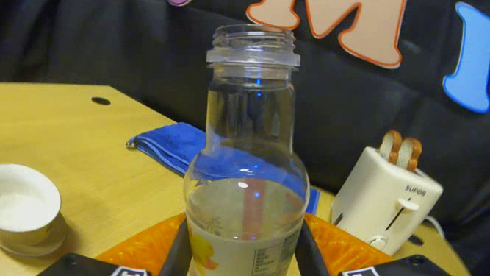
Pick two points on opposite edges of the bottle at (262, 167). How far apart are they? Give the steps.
True size ≈ 5.4 cm
Endpoints: (189, 167), (304, 167)
Size in the image = 304 - 189 = 115 px
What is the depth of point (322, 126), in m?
0.503
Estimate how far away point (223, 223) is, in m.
0.090
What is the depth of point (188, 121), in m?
0.634
